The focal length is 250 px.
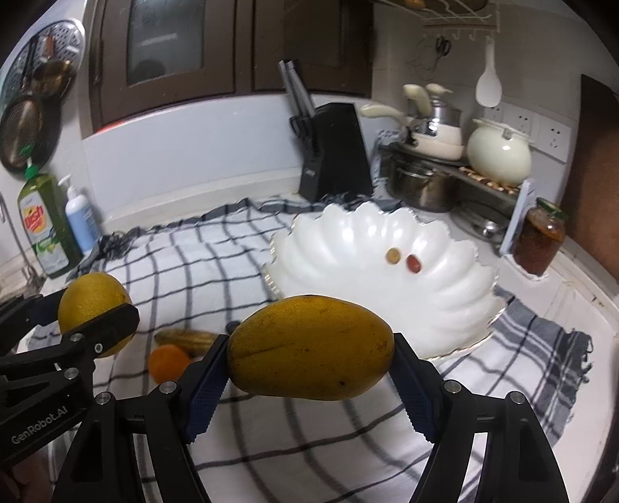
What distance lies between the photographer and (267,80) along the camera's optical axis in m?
0.51

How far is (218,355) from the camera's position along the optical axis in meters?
0.09

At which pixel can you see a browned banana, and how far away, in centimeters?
[187,339], 22.1 centimeters

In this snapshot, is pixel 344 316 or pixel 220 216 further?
pixel 220 216

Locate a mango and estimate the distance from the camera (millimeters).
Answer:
(311, 347), 90 millimeters

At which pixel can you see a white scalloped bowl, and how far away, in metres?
(346, 234), 0.379 metres

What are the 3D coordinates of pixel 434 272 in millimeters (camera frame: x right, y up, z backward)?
(185, -28, -333)

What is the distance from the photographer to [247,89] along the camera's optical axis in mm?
503

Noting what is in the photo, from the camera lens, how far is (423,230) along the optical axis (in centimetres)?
36.1

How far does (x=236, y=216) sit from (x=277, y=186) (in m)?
0.15

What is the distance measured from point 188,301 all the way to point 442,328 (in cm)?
32.4

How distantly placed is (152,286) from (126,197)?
0.28 meters

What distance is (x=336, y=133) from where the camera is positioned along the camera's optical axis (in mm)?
472

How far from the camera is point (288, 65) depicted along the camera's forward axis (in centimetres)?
38.0

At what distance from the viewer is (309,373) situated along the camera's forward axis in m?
0.09

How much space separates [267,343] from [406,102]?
760 millimetres

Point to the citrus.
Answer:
[92,310]

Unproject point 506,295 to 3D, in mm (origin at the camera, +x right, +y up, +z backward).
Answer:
(290, -58, -276)

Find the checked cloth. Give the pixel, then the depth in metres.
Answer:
(185, 267), 0.361 metres

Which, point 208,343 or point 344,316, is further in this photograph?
point 208,343

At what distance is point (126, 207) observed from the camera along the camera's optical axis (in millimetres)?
455

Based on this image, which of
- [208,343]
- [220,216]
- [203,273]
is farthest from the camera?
[220,216]
